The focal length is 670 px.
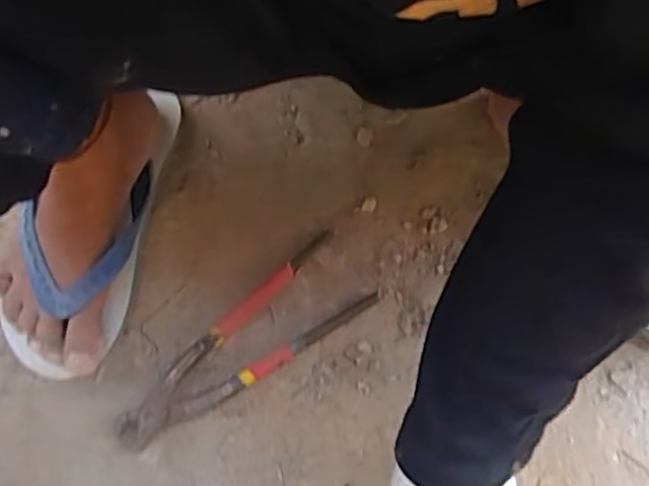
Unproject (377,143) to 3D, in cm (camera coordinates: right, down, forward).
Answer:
(4.4, -8.3, 56.4)

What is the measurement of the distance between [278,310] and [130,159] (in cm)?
16.3

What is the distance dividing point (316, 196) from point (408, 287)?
0.104m

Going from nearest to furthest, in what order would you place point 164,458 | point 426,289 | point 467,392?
point 467,392 < point 164,458 < point 426,289

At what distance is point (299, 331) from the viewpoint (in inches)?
20.62

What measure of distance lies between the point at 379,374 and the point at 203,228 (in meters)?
0.182

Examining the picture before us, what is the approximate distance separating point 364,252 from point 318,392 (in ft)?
0.379

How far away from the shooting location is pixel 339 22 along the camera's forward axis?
34.8 cm

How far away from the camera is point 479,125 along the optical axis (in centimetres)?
56.9

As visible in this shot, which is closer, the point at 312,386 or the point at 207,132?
the point at 312,386

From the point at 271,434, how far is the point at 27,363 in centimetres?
19.1

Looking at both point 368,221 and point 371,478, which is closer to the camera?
point 371,478

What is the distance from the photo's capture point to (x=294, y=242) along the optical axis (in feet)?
1.779

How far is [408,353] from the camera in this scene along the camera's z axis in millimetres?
522

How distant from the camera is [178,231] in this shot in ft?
1.768

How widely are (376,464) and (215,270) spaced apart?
0.192m

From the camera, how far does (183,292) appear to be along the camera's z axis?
1.731ft

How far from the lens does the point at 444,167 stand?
56.0cm

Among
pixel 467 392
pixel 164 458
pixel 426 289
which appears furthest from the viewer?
pixel 426 289

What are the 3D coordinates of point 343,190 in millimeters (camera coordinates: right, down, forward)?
(15, -43, 553)

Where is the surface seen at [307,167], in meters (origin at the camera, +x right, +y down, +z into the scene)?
(-0.014, -0.063, 0.559)

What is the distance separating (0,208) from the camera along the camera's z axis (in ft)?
1.298

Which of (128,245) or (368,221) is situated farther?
(368,221)
